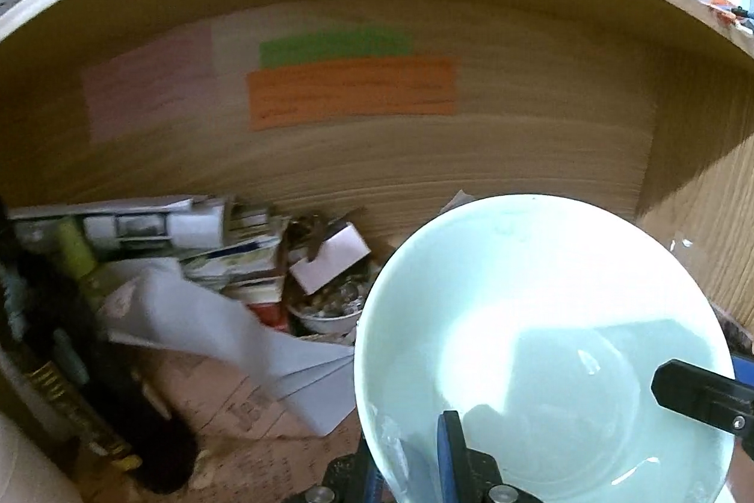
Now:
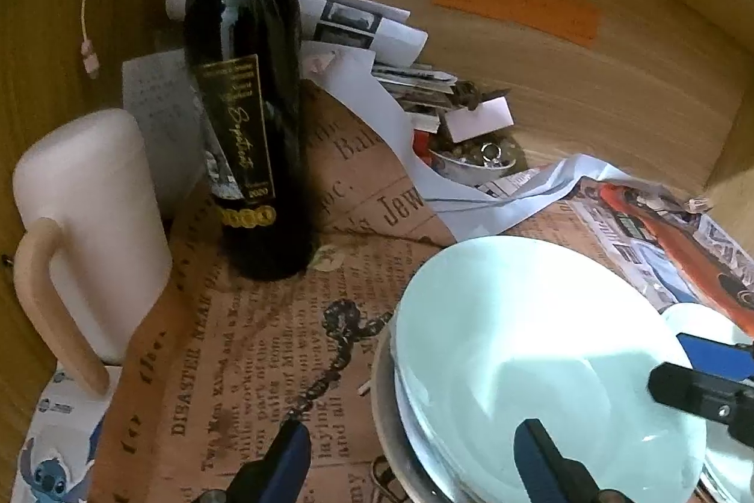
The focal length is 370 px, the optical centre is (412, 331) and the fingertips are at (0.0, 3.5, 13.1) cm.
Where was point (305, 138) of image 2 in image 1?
[143, 372]
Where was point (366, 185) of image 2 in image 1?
[213, 398]
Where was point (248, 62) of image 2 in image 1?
[49, 369]
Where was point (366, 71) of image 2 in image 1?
[176, 279]
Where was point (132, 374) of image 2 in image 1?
out of view
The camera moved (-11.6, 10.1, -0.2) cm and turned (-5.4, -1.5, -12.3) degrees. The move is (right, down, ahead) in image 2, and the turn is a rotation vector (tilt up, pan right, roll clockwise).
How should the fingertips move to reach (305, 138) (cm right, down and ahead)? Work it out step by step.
Same point in image 1: (143, 372)
Lens distortion: too large to triangulate
Depth ≈ 23.2 cm
Right of the camera ≈ -7.6 cm
Down from the camera ≈ -13.8 cm
From the fingertips = (right, down, depth) − fingertips = (-7.6, -13.8, 23.2) − (0.0, 3.5, 13.1) = (-7.6, -17.3, 10.1) cm
Between the fingers? no
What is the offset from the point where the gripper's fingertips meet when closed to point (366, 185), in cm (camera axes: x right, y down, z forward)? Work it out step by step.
Same point in image 1: (213, 398)
Lens distortion: too large to triangulate
Depth ≈ 25.5 cm
Right of the camera ≈ -3.4 cm
Down from the camera ≈ -10.7 cm
From the fingertips = (right, down, depth) − fingertips = (-3.4, -10.7, 25.5) − (0.0, 3.5, 13.1) = (-3.4, -14.2, 12.4) cm
Between the fingers? no
